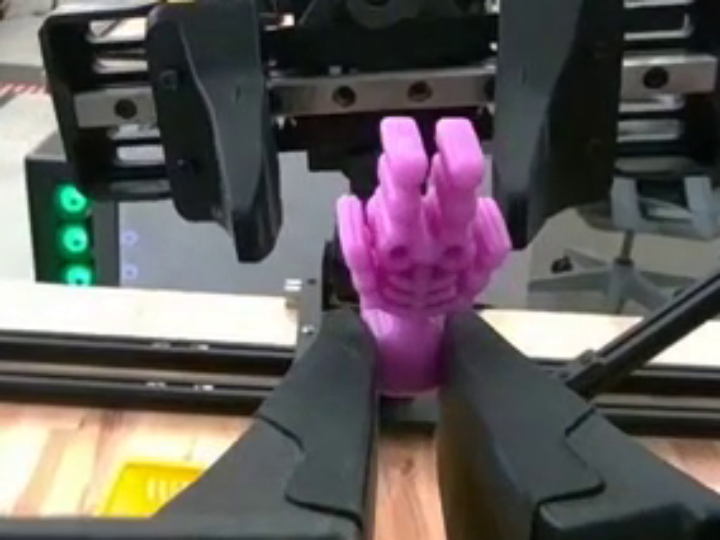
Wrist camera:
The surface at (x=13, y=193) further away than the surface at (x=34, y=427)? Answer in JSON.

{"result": true}

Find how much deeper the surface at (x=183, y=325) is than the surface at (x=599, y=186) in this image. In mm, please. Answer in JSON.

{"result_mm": 517}

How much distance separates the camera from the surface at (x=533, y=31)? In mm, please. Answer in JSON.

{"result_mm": 193}

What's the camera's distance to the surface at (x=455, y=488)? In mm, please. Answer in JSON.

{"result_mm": 94}

